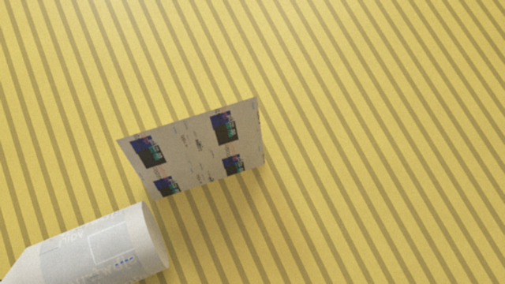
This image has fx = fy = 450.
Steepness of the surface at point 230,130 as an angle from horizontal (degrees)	75 deg
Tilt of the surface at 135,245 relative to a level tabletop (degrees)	15 deg
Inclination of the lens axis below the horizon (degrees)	72 deg
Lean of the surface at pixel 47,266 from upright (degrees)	84 deg
